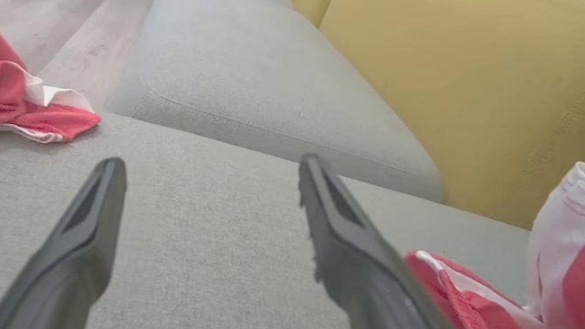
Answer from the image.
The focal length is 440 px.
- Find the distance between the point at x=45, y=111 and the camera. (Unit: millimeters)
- It's 348 millimeters away.
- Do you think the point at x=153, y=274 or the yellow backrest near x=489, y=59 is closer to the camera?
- I'd say the point at x=153, y=274.
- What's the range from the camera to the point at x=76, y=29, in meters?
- About 1.566 meters from the camera.
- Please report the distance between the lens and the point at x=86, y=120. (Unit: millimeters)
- I'd estimate 374 millimeters.
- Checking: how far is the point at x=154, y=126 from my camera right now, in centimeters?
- That's 45.8 centimeters.
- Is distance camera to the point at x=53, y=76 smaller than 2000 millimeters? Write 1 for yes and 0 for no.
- 1
